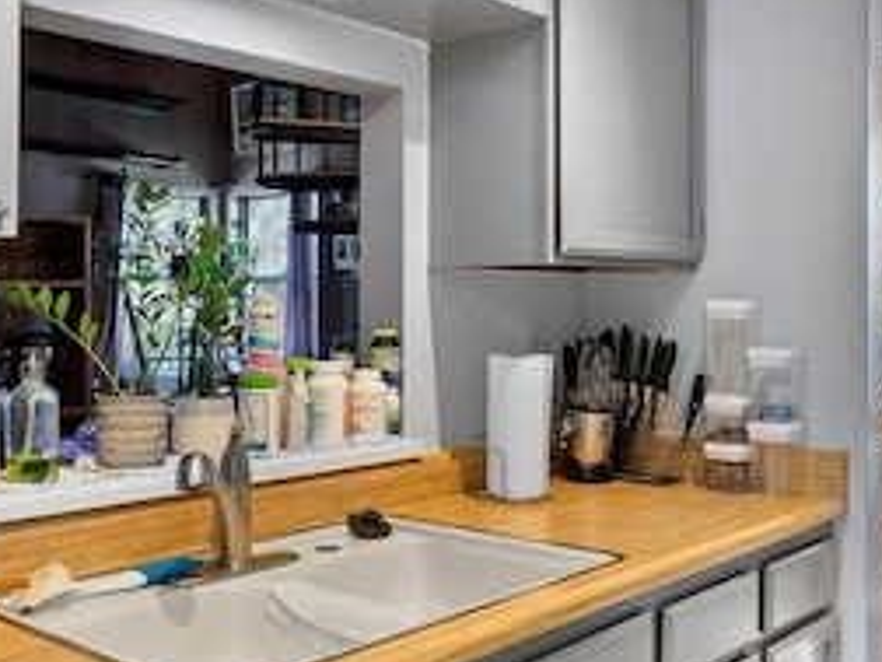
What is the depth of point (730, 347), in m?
2.48
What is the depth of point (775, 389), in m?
2.40
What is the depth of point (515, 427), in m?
2.26
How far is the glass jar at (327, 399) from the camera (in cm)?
216.7
